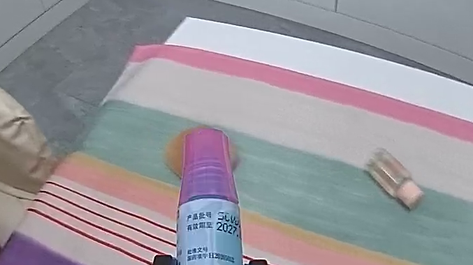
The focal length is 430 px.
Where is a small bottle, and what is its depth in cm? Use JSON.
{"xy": [207, 210], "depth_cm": 11.9}
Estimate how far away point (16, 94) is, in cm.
124.2
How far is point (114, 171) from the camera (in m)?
0.42
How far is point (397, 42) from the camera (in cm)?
115.6
